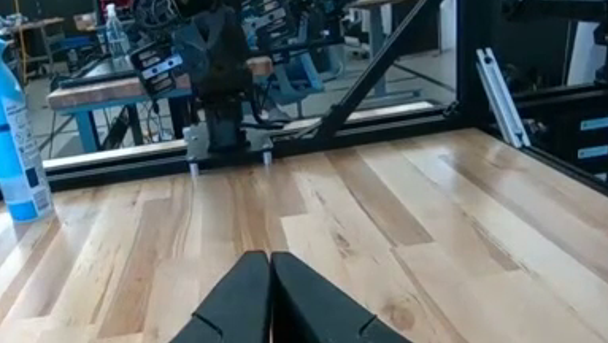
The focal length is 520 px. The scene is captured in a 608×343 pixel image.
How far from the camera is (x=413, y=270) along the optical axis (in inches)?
17.83

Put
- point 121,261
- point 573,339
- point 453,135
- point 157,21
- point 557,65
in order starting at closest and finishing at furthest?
point 573,339 → point 121,261 → point 157,21 → point 453,135 → point 557,65

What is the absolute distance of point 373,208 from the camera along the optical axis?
57.5 centimetres

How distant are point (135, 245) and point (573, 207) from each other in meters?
0.45

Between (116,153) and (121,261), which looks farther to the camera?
(116,153)

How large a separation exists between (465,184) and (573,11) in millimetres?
375

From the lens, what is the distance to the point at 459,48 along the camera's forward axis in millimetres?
772

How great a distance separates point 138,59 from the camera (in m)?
0.57

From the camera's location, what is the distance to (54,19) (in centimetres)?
387.0

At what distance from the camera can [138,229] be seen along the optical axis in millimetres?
580

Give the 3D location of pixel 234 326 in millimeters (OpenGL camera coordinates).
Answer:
(-10, -21, -69)

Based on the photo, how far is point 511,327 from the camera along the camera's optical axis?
0.38 meters

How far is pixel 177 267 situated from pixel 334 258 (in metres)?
0.15

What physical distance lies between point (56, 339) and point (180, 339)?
1.298 ft

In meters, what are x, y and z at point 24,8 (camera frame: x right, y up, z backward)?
(-2.207, 1.296, -3.816)

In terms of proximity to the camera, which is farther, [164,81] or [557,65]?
[557,65]

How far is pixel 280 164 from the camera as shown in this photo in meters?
0.74

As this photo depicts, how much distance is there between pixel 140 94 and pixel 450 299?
4.833ft

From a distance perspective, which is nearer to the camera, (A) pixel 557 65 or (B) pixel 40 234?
(B) pixel 40 234

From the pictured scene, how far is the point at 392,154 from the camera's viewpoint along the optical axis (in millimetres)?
730

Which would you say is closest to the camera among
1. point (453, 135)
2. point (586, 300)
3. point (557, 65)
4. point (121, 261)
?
point (586, 300)

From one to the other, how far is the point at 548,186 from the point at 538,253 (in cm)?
14.6

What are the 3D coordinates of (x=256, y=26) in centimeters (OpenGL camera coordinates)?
(-5.8, 17.0, -60.6)
